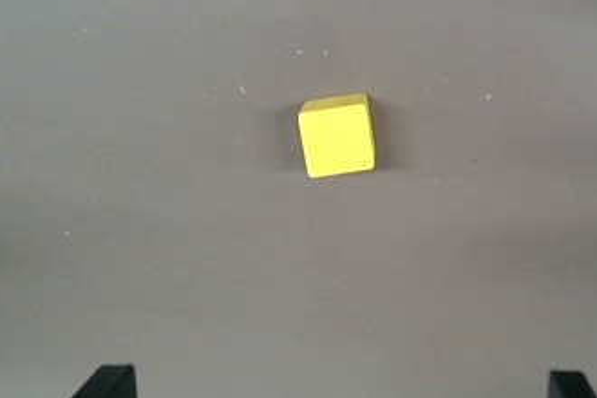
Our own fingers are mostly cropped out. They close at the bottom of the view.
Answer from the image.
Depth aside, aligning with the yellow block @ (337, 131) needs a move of 2.8 cm to the left and 2.1 cm up.
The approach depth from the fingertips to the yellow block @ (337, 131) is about 34.8 cm.
